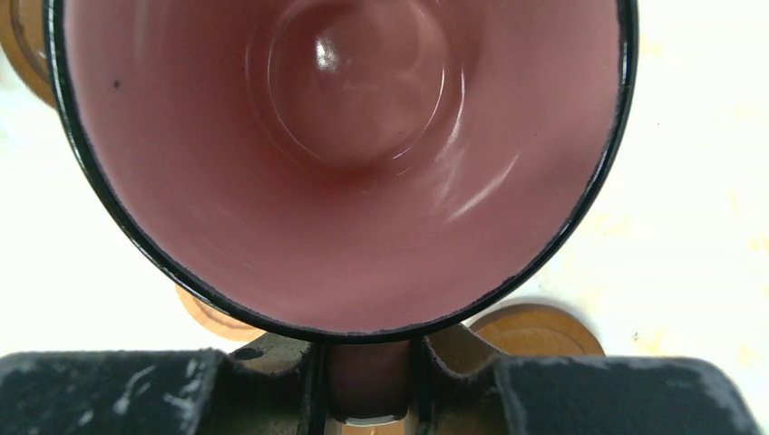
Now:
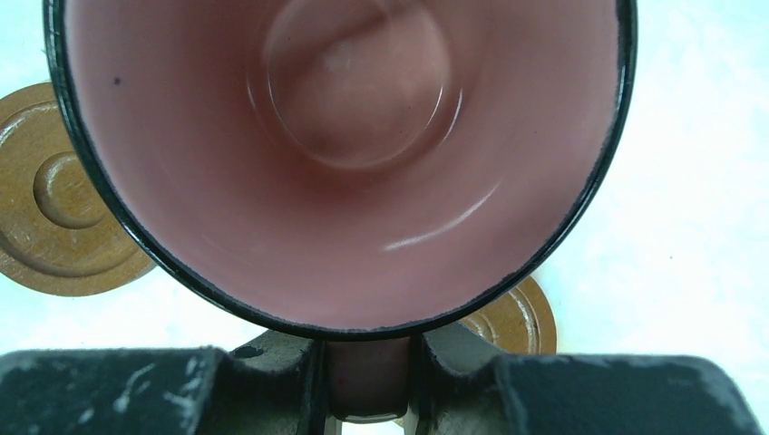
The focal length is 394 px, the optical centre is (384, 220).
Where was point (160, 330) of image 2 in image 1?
hidden
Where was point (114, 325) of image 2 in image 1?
hidden
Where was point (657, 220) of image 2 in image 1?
[649, 84]
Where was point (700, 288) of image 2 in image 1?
[682, 155]
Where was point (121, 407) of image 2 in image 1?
on the gripper
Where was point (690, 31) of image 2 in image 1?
out of view
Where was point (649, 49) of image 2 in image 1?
out of view
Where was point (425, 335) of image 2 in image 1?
on the gripper
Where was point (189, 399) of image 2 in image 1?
on the gripper
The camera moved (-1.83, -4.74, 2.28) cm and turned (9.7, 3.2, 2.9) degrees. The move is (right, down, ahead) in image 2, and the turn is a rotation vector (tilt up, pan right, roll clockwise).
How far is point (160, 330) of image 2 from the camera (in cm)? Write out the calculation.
Same point in image 1: hidden, so can't triangulate
Depth ≈ 21.5 cm
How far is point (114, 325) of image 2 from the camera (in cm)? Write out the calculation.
Same point in image 1: hidden, so can't triangulate
Depth ≈ 21.3 cm
